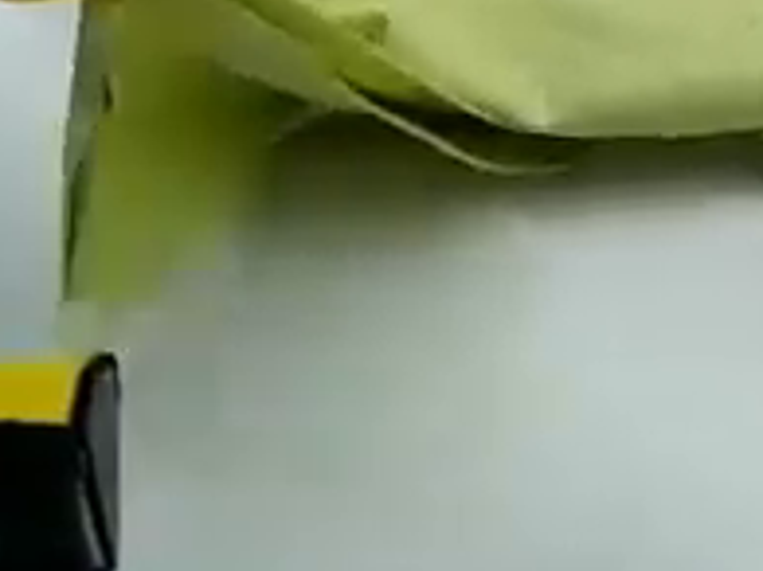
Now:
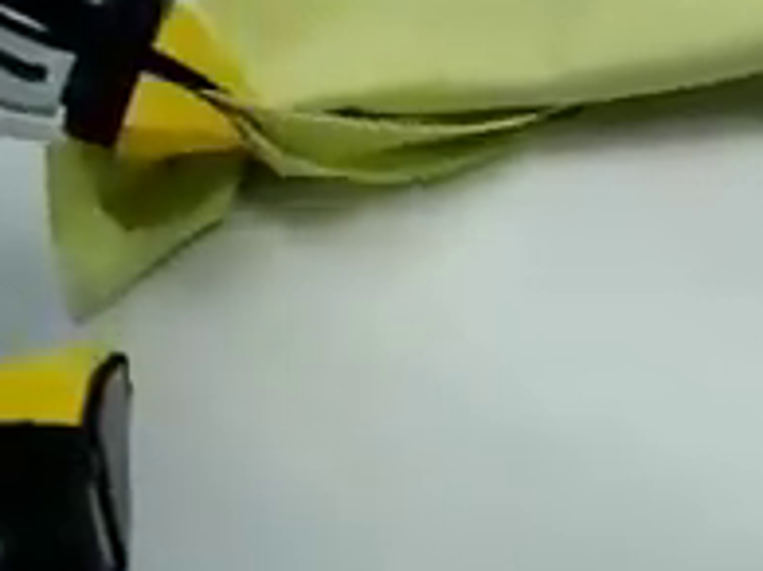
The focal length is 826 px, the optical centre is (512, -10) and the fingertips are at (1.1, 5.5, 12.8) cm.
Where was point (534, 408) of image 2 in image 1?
[518, 451]
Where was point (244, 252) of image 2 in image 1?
[236, 291]
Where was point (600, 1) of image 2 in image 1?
[591, 60]
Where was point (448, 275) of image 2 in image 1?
[437, 323]
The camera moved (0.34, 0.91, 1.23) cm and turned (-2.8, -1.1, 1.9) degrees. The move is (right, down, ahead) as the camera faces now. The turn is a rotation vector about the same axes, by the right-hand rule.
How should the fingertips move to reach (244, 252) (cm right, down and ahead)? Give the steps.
Same point in image 1: (236, 291)
Lens distortion: too large to triangulate
Estimated depth ≈ 26.5 cm
Right of the camera ≈ -9.3 cm
Down from the camera ≈ 9.1 cm
From the fingertips = (right, down, depth) − fingertips = (-9.3, 9.1, 26.5) − (1.1, 5.5, 12.8) = (-10.4, 3.6, 13.7) cm
If I closed now, would that point be between the fingertips? no
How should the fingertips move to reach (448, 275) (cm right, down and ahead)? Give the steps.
Same point in image 1: (437, 323)
Lens distortion: too large to triangulate
Estimated depth ≈ 23.4 cm
Right of the camera ≈ -1.9 cm
Down from the camera ≈ 8.4 cm
From the fingertips = (right, down, depth) − fingertips = (-1.9, 8.4, 23.4) − (1.1, 5.5, 12.8) = (-3.0, 2.9, 10.6) cm
If I closed now, would that point be between the fingertips? no
